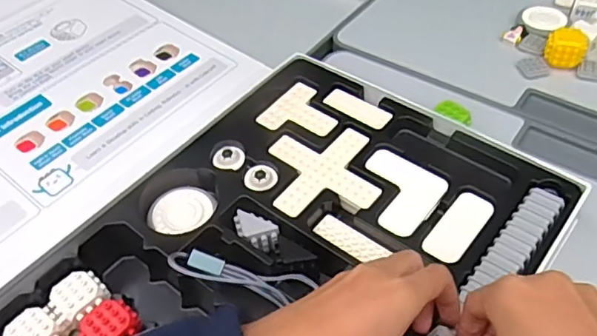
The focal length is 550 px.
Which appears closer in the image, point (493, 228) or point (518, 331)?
point (518, 331)

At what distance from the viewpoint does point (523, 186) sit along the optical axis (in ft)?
1.425

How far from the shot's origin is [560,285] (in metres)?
0.274

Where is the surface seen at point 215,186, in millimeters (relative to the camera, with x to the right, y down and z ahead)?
(-68, 16, 457)

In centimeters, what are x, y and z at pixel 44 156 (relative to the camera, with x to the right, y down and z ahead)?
(-24.4, -1.1, 53.1)

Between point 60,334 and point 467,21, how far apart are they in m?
0.546

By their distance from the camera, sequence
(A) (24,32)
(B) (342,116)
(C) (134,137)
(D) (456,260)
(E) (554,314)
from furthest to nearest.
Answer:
1. (A) (24,32)
2. (C) (134,137)
3. (B) (342,116)
4. (D) (456,260)
5. (E) (554,314)

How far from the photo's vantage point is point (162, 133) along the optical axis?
0.553 meters

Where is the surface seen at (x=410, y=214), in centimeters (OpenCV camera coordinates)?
(8.7, 3.6, 42.6)

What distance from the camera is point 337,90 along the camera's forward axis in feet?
1.706

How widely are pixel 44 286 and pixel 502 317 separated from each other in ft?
1.041

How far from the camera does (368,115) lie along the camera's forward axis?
1.631 feet

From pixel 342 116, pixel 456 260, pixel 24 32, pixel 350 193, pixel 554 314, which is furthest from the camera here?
pixel 24 32

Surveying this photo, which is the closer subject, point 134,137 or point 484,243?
point 484,243

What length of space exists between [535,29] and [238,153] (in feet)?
1.250

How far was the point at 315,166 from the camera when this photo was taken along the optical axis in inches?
18.19

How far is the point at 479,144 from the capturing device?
46.6cm

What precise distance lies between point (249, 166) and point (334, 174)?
73 millimetres

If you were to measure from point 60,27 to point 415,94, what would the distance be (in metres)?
0.428

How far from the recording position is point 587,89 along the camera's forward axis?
0.567 m

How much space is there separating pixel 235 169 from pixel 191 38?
25.4 centimetres

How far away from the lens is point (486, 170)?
1.483 feet
